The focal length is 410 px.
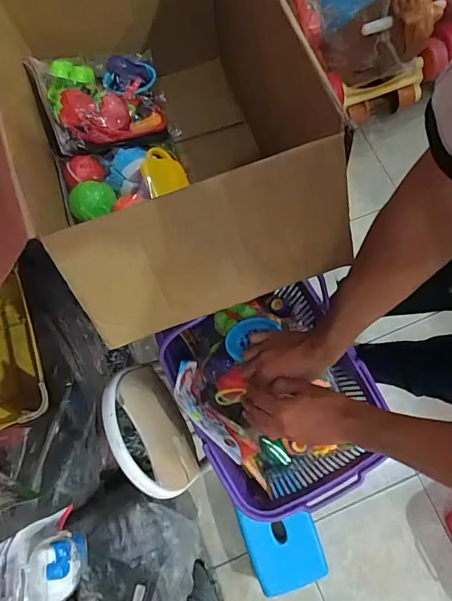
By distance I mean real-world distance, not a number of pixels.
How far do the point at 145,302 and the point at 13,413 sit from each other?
512 mm

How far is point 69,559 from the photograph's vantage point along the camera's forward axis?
0.420 m

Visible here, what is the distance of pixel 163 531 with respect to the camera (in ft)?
2.511

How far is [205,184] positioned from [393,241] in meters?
0.204

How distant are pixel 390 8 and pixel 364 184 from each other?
529 mm

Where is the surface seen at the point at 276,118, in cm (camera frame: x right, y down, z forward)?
(13.6, -49.7, 111.1)

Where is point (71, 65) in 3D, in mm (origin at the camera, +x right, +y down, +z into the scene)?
(-232, -354, 596)

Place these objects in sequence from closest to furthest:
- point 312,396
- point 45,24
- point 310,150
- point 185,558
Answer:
point 310,150
point 312,396
point 45,24
point 185,558

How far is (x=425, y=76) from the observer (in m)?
1.271

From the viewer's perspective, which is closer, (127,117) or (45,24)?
(127,117)

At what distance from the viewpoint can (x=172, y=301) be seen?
1.690 feet

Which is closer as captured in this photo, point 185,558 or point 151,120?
point 151,120

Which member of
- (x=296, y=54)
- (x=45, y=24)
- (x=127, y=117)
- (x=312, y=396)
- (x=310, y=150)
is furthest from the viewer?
(x=296, y=54)

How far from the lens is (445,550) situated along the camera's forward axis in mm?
1229

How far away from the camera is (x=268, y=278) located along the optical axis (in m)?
0.524

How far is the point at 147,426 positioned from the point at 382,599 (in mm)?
979

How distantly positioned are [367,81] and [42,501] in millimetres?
1360

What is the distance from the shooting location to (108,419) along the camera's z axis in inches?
23.57

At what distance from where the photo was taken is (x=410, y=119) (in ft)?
4.807

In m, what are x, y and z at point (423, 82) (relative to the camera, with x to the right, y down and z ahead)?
(0.613, -0.682, 1.287)

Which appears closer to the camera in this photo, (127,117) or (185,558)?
(127,117)

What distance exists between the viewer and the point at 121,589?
74.5cm

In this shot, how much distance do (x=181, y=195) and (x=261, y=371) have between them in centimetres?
26.9
